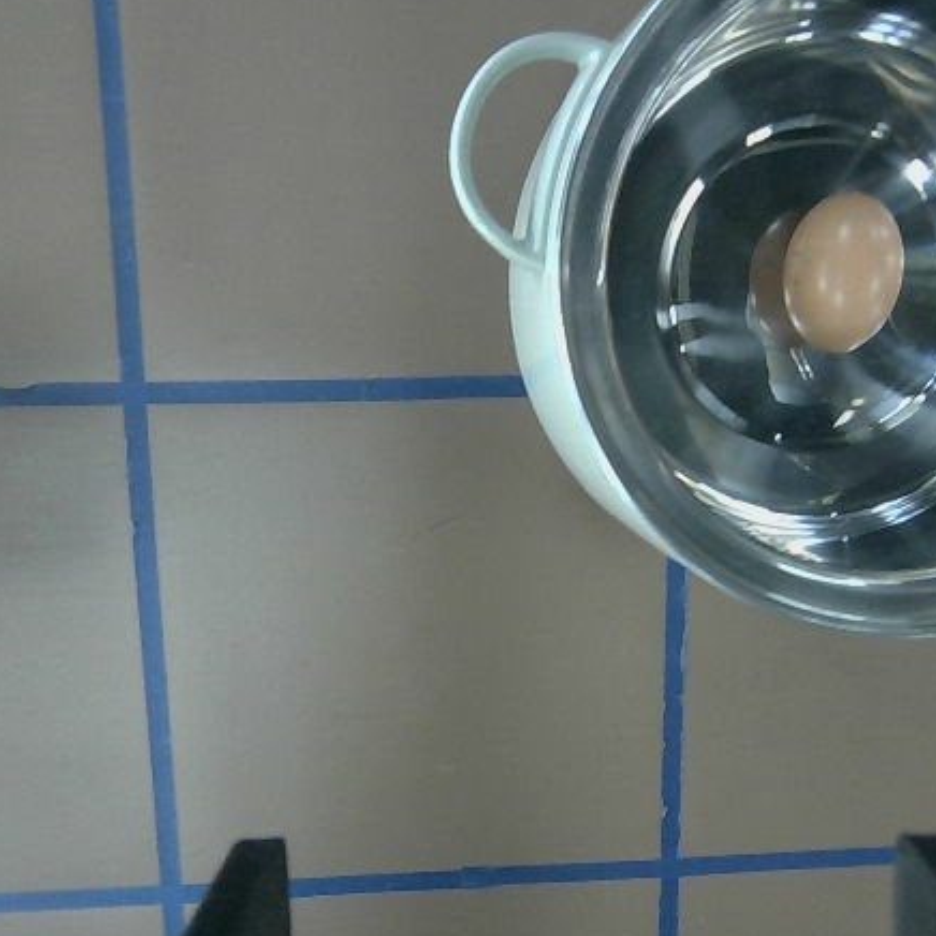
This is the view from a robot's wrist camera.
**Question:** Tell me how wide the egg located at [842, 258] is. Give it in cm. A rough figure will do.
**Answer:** About 4 centimetres.

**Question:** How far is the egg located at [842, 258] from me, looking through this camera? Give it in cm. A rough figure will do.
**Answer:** About 37 centimetres.

